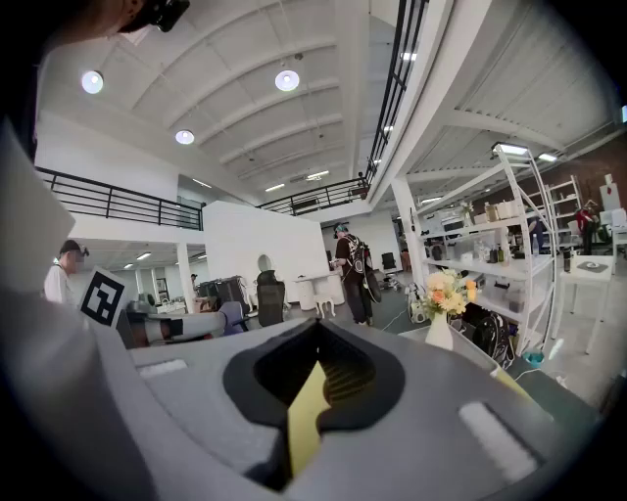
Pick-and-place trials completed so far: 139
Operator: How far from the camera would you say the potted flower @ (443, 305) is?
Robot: 0.34 meters
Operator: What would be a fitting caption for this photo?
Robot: Gripper's view of a busy, high-ceilinged workspace
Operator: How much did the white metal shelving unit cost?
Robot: The photo can't tell us what the shelving unit cost.
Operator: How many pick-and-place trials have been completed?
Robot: 139 trials
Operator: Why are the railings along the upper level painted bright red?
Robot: They aren't red; the upper-level railings are black.
